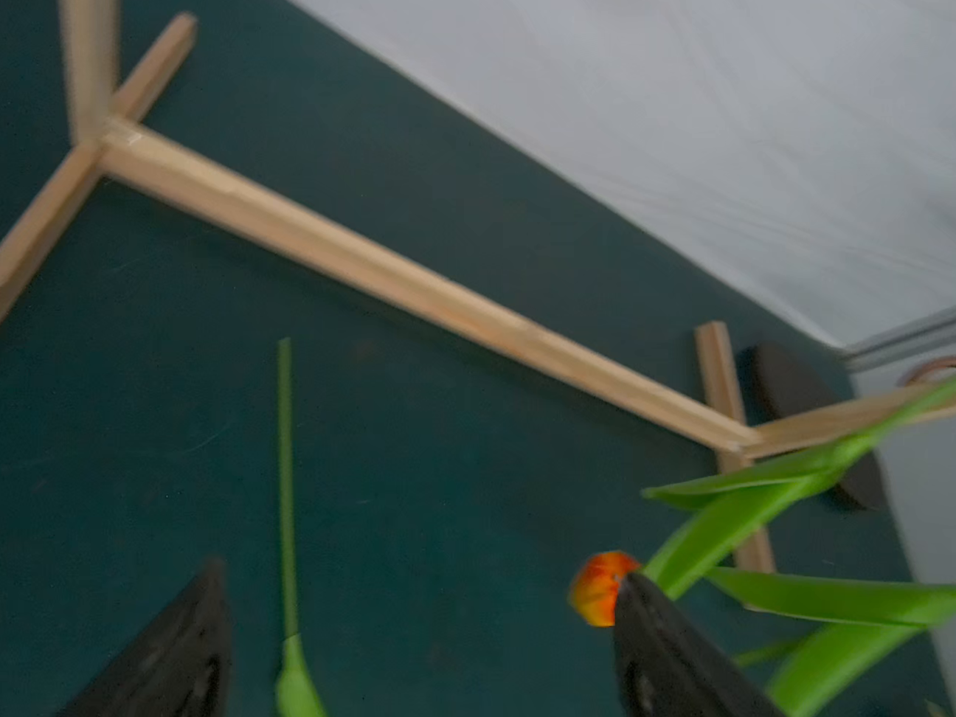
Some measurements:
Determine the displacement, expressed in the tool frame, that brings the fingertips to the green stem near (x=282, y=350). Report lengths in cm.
left: 9.4 cm; down: 7.6 cm; forward: 22.1 cm
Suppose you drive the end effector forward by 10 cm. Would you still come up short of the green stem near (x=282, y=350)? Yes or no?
yes
